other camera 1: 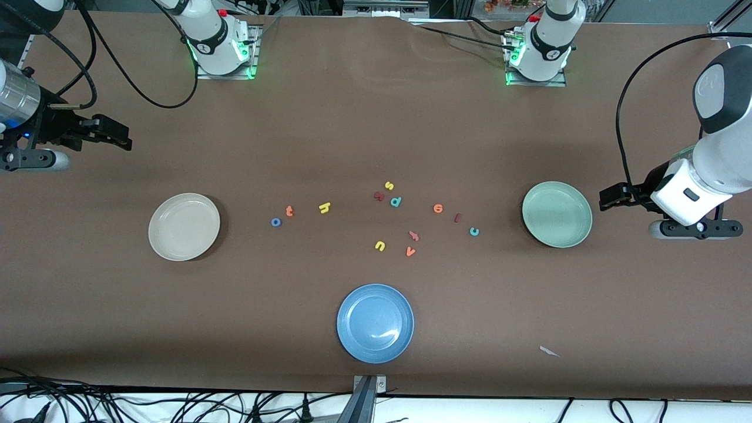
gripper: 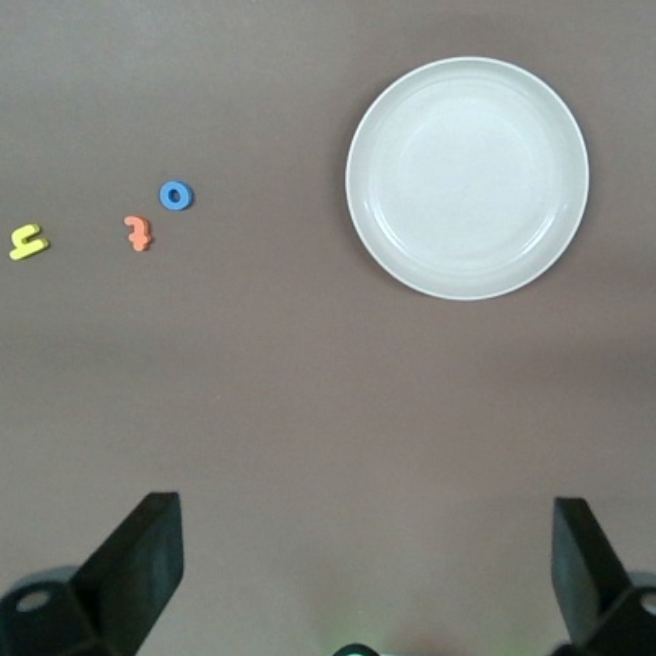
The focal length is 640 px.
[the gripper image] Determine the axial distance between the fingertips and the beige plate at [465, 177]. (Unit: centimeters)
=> 39.0 centimeters.
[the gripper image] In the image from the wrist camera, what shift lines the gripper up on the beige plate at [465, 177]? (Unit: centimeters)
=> 5.8 centimeters to the right, then 10.3 centimeters up.
